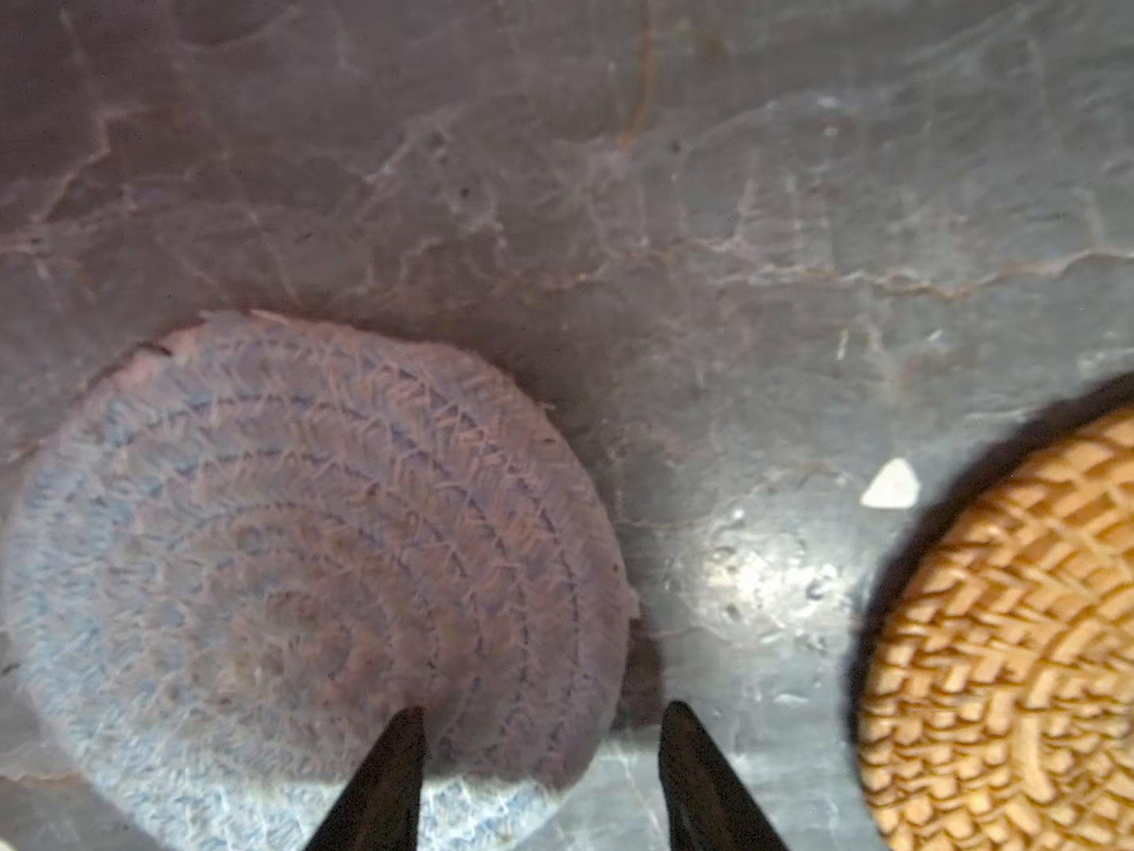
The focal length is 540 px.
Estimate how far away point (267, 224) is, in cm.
8.2
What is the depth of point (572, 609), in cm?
9.2
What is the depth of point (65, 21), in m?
0.08
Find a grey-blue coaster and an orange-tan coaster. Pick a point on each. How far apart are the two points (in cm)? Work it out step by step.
Grey-blue coaster: at (311, 532), depth ~ 9.0 cm
Orange-tan coaster: at (1088, 721), depth ~ 9.3 cm
Difference in the image plane ~ 13.6 cm
Depth difference = 9.3 - 9.0 = 0.3 cm
Straight-line distance = sqrt(difference in the image plane**2 + depth difference**2) = sqrt(13.6**2 + 0.3**2) = 13.6 cm
